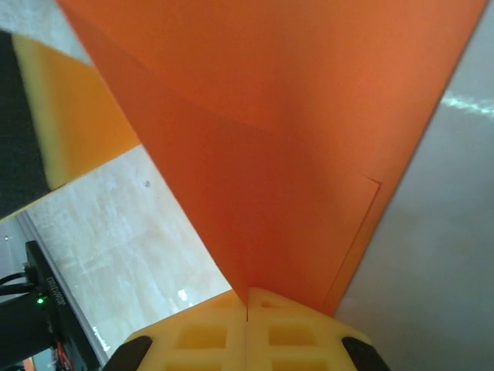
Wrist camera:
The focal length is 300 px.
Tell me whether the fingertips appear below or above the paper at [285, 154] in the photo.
Below
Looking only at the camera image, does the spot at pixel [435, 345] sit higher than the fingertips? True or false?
False
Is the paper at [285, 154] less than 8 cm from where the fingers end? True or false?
True
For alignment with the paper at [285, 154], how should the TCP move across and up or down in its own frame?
1.0 cm to the right, 4.6 cm up
